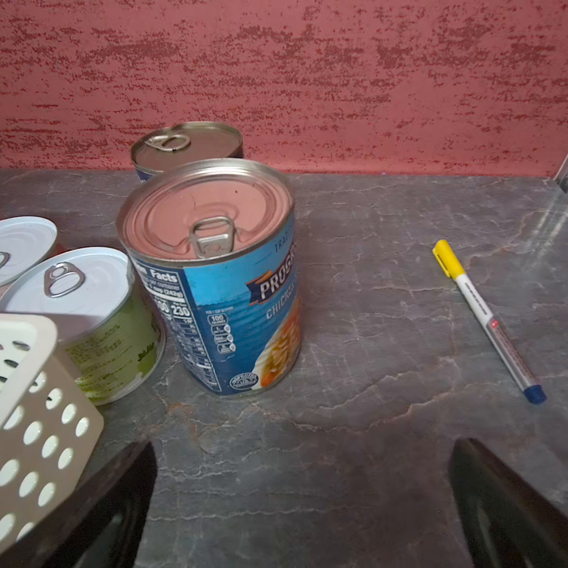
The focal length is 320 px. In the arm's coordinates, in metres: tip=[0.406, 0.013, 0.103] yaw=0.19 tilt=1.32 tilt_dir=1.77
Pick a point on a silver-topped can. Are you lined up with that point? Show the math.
Silver-topped can: pixel (178, 145)
Where the gripper would land if lowered straight down: (307, 540)
Offset right in the picture ≈ -0.083 m
Offset up in the picture ≈ 0.183 m
Picture right, in the arm's axes = (cos(yaw), sin(yaw)) = (cos(0.19), sin(0.19)) = (0.982, 0.189)
Picture up, in the arm's axes = (-sin(yaw), cos(yaw)) = (-0.189, 0.982)
Move = offset right × picture right + offset up × picture up = -0.083 × (0.982, 0.189) + 0.183 × (-0.189, 0.982) = (-0.116, 0.164) m
Goal = tip + move = (0.406, 0.013) + (-0.116, 0.164) = (0.290, 0.177) m
Distance to move = √((-0.116)² + 0.164²) = 0.201 m
Lined up (within 0.02 m)? 0.201 ≥ 0.02, so no
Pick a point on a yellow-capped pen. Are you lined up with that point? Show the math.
Yellow-capped pen: pixel (443, 253)
Where the gripper would land if lowered straight down: (307, 540)
Offset right in the picture ≈ 0.124 m
Offset up in the picture ≈ 0.188 m
Picture right, in the arm's axes = (cos(yaw), sin(yaw)) = (cos(0.19), sin(0.19)) = (0.982, 0.189)
Picture up, in the arm's axes = (-sin(yaw), cos(yaw)) = (-0.189, 0.982)
Move = offset right × picture right + offset up × picture up = 0.124 × (0.982, 0.189) + 0.188 × (-0.189, 0.982) = (0.086, 0.208) m
Goal = tip + move = (0.406, 0.013) + (0.086, 0.208) = (0.492, 0.221) m
Distance to move = √(0.086² + 0.208²) = 0.225 m
Lined up (within 0.02 m)? 0.225 ≥ 0.02, so no
